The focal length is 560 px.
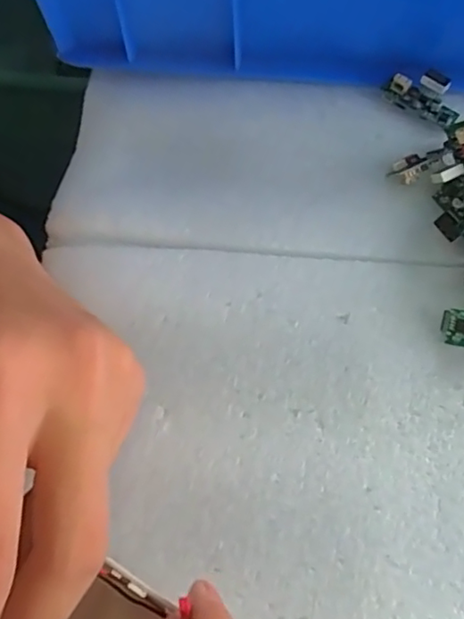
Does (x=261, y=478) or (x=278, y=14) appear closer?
(x=261, y=478)

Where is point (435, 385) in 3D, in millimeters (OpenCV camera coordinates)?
(79, 29, 213)

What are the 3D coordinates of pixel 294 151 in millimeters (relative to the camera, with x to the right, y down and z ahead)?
(29, -72, 248)

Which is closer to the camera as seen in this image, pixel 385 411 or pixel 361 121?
pixel 385 411

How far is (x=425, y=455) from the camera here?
20.5 cm

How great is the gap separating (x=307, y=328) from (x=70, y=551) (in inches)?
4.48

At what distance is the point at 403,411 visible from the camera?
210 mm

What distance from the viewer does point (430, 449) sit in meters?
0.206

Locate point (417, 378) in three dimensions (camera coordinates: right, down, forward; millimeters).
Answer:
(72, 26, 214)

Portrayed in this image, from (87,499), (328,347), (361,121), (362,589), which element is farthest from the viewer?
(361,121)

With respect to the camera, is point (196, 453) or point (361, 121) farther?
point (361, 121)

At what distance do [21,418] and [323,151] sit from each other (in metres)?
0.171

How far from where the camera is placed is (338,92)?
0.857 ft

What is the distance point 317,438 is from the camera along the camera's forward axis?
208 mm

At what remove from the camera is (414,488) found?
201 mm

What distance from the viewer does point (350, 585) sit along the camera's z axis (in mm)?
192

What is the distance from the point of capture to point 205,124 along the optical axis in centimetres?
25.9

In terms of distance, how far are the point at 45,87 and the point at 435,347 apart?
2.266 feet

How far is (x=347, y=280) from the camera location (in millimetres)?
227

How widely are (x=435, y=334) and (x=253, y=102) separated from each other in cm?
13.6

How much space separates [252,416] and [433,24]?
0.627ft

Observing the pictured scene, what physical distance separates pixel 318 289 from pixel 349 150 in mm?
71

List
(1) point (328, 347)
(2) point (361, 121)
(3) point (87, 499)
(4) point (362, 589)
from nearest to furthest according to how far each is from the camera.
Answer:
(3) point (87, 499), (4) point (362, 589), (1) point (328, 347), (2) point (361, 121)
